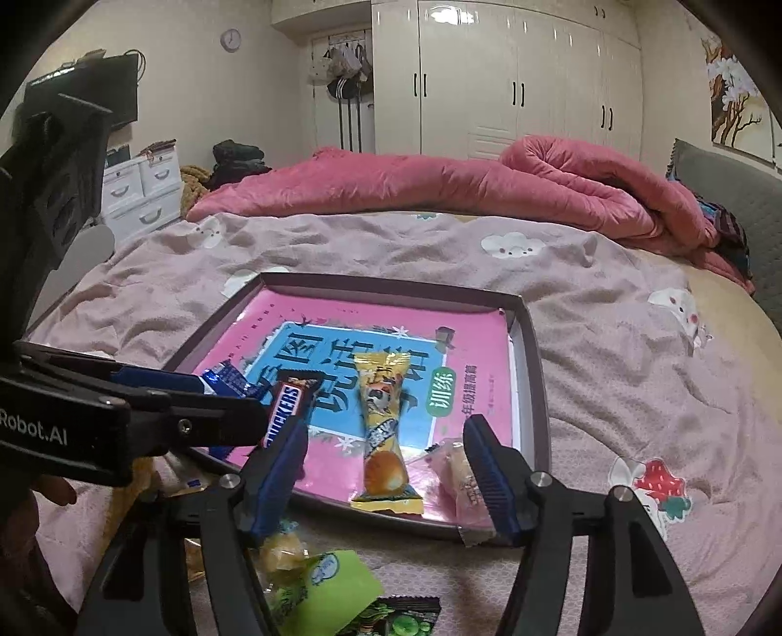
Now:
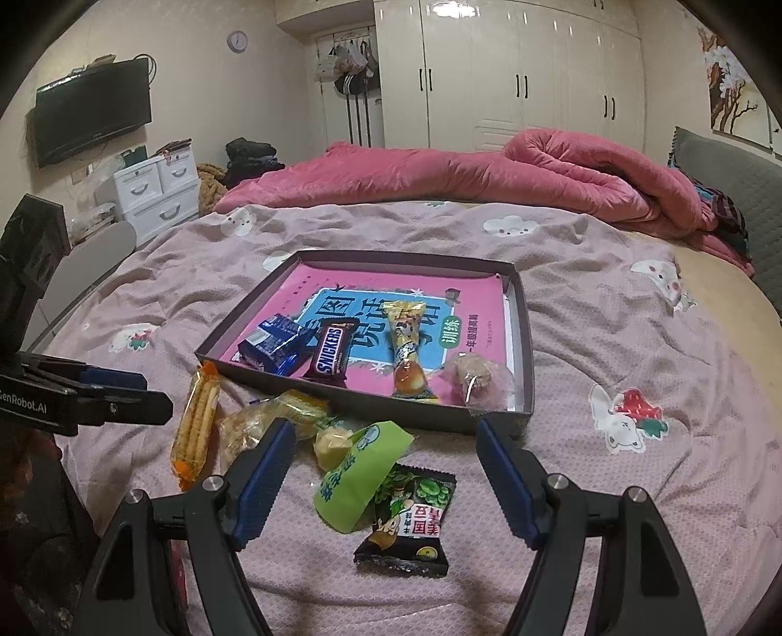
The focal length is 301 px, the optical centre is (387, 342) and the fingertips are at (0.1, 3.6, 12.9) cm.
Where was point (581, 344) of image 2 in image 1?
[602, 405]
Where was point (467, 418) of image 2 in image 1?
[458, 537]
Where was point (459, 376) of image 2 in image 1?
[451, 477]
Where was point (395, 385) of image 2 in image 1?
[365, 483]
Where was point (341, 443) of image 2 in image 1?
[291, 563]
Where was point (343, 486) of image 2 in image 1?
[292, 623]
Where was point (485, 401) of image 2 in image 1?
[482, 520]
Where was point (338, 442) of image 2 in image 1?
[288, 563]
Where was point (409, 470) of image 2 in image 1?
[380, 601]
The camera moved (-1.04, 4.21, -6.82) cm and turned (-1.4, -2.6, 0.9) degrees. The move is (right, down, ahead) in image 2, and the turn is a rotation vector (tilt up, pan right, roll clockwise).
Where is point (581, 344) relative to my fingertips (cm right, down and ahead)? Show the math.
Match in image 1: (602, 405)
Lens distortion: too large to triangulate
Depth by eye ≈ 25.4 cm
Right of the camera ≈ 19.2 cm
Down from the camera ≈ 0.2 cm
From the fingertips = (right, down, depth) − fingertips = (19.2, 0.2, 25.4) − (0.1, 3.6, 12.9) = (19.1, -3.4, 12.5) cm
Between the fingers? no
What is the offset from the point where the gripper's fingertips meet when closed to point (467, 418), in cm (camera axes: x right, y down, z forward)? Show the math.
Match in image 1: (458, 537)
Lens distortion: too large to triangulate
Depth by eye ≈ 19.6 cm
Right of the camera ≈ 5.5 cm
Down from the camera ≈ 5.2 cm
From the fingertips = (right, down, depth) − fingertips = (5.5, 5.2, 19.6) − (0.1, 3.6, 12.9) = (5.4, 1.6, 6.7) cm
Between the fingers? no
